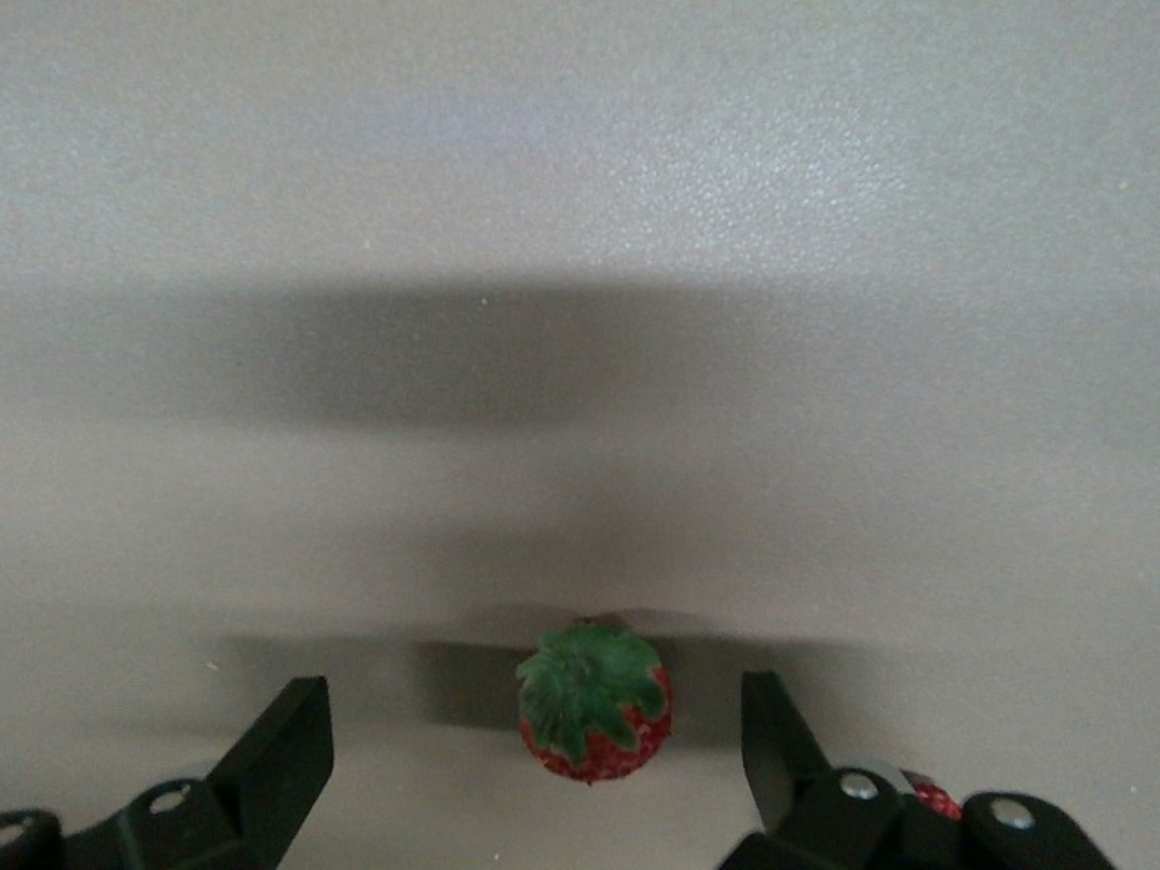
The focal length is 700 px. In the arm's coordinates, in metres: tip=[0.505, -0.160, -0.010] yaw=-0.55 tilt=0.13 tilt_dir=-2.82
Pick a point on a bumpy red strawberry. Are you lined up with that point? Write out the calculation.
Bumpy red strawberry: at (593, 693)
Going straight down, the gripper lands at: (538, 693)
Offset right in the image ≈ 0.014 m
Offset up in the image ≈ 0.011 m
Image right, in the arm's axes = (cos(yaw), sin(yaw)) = (cos(-0.55), sin(-0.55)) = (0.853, -0.523)
Image up, in the arm's axes = (-sin(yaw), cos(yaw)) = (0.523, 0.853)
Move = offset right × image right + offset up × image up = 0.014 × (0.853, -0.523) + 0.011 × (0.523, 0.853) = (0.018, 0.002) m
New position = tip + move = (0.505, -0.160) + (0.018, 0.002) = (0.523, -0.158) m
Distance to move = √(0.018² + 0.002²) = 0.018 m
Lined up (within 0.02 m)? 0.018 < 0.02, so yes
